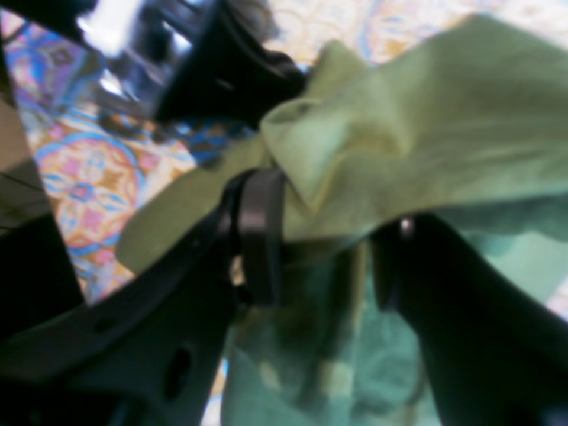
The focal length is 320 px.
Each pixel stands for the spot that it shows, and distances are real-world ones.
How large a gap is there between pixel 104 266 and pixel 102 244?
0.015m

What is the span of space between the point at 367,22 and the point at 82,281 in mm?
258

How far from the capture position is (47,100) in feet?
0.810

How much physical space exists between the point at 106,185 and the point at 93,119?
47mm

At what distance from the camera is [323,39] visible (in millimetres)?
215

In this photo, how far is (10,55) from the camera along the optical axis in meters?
0.255

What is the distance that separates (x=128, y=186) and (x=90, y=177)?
0.028 m

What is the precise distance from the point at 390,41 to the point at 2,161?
129.7 cm

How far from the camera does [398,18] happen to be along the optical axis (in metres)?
0.207

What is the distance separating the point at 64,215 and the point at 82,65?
4.17 inches

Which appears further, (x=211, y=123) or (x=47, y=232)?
(x=47, y=232)

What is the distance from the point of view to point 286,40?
219 millimetres

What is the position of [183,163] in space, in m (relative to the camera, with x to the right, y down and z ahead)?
(-0.066, -0.033, 0.227)

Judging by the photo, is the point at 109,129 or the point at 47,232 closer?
the point at 109,129

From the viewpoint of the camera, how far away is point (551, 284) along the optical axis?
0.178m

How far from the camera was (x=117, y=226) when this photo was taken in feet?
0.761

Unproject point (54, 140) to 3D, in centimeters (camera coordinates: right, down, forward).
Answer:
(-15.8, -5.0, 24.4)

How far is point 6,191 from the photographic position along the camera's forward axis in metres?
1.093

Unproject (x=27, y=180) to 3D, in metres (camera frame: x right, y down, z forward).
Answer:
(-0.778, -0.101, 1.085)

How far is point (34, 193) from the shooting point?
1075 mm
